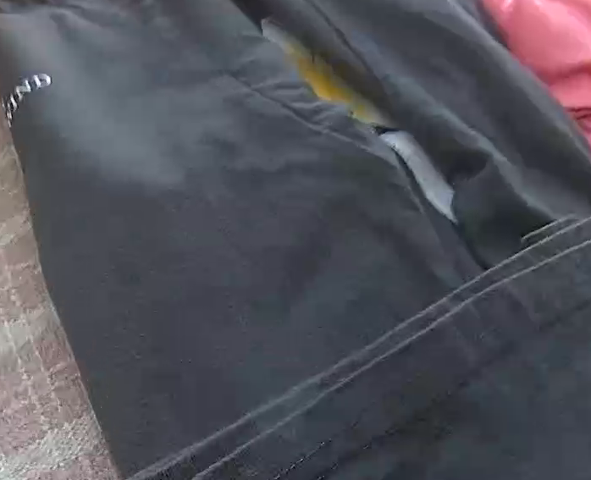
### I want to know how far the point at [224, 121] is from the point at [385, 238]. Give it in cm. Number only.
7.0

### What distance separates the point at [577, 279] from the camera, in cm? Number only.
16.3

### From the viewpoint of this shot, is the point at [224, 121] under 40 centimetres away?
yes

